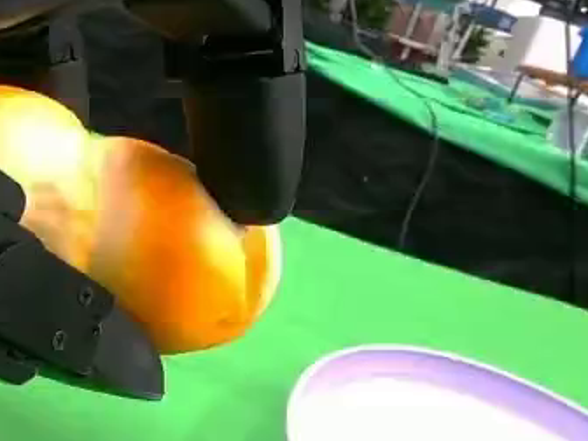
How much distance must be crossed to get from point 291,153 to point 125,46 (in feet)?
2.686

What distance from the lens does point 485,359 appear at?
0.444 meters

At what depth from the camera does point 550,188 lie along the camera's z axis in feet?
3.050

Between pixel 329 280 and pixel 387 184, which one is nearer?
pixel 329 280

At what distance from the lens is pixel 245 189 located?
0.141 metres

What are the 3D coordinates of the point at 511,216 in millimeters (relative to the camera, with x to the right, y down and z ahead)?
(279, -8, 946)

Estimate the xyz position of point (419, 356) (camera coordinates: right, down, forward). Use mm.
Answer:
(57, 63, 341)

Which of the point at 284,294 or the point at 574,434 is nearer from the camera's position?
the point at 574,434

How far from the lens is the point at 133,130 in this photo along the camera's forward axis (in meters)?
0.937

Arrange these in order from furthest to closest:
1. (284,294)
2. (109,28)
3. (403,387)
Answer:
(109,28) > (284,294) > (403,387)

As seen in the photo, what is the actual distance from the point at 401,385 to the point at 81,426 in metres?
0.153

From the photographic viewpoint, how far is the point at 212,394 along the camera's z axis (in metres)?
0.301

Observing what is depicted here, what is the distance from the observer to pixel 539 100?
1.430 m

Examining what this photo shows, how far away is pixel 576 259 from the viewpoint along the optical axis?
96.1 centimetres

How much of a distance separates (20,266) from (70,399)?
18.2 centimetres

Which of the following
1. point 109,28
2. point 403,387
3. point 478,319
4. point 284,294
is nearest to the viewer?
point 403,387

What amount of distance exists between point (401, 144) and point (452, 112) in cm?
7.9

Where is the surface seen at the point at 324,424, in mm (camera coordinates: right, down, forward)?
(11, 81, 286)

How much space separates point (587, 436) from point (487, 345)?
0.418 feet

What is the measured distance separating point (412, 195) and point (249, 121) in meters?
0.821

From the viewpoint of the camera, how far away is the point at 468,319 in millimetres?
501

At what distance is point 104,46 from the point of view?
899mm

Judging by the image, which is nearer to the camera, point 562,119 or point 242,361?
point 242,361
